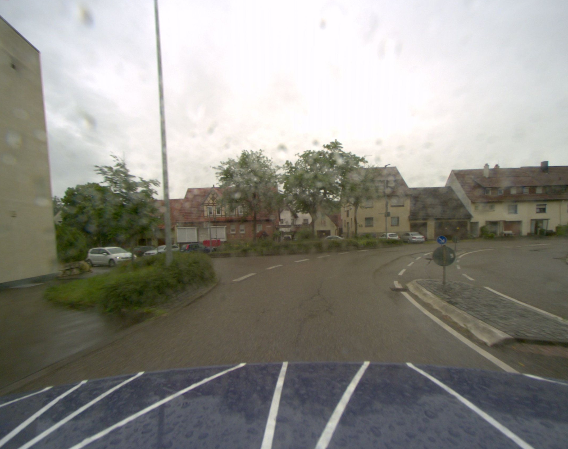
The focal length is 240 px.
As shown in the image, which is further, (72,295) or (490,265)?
(490,265)

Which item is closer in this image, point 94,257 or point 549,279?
point 549,279

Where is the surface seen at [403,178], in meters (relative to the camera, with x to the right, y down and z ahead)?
(18.77, -7.15, 38.35)

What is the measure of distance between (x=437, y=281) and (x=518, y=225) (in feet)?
127

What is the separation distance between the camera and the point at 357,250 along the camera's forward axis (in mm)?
21721

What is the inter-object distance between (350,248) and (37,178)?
67.0ft

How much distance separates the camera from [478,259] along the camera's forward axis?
49.2ft

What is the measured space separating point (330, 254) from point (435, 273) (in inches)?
380

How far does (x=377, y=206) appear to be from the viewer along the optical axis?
118ft

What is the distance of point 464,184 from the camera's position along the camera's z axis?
37095 mm

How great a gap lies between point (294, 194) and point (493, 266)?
15.4m

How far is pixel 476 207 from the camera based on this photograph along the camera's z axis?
35.0 meters

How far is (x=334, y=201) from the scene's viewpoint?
2760cm

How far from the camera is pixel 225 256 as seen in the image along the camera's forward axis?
73.5 feet

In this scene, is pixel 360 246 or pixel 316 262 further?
pixel 360 246

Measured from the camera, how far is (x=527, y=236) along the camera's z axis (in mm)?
32797

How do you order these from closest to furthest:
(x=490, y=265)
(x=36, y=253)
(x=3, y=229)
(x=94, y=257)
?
1. (x=3, y=229)
2. (x=36, y=253)
3. (x=490, y=265)
4. (x=94, y=257)

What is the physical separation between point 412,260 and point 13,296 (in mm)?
18731

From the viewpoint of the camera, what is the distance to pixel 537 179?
36.5 meters

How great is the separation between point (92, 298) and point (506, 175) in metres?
51.2

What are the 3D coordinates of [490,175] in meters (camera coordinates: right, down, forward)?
(32.13, -7.52, 37.74)

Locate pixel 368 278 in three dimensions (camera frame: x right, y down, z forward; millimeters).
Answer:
(3345, 2121, 9331)

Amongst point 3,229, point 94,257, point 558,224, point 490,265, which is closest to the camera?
point 3,229
